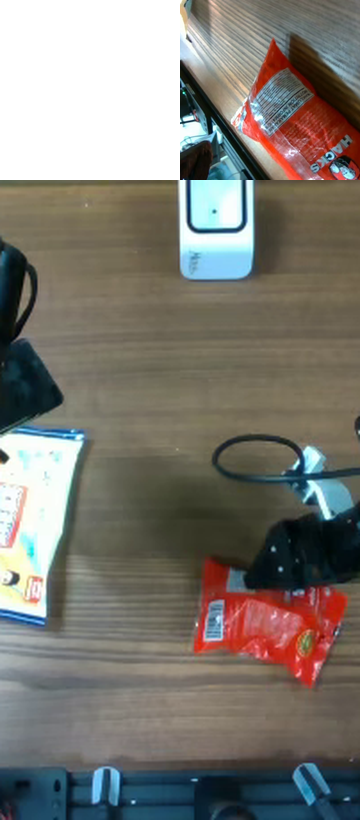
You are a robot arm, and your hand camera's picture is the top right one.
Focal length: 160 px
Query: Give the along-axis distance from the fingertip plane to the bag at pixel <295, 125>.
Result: Close to 0.018 m.
